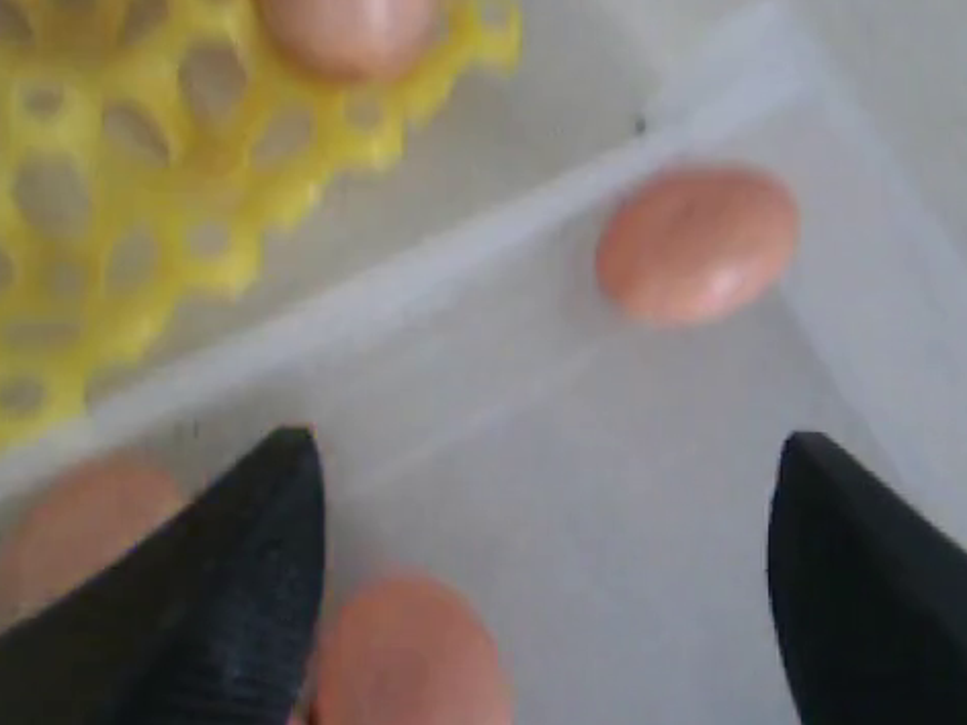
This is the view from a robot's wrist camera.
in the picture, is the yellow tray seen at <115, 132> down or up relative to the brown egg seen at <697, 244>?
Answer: Up.
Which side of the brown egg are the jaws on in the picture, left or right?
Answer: Left.
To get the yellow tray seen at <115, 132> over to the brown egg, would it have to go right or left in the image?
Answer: Right.
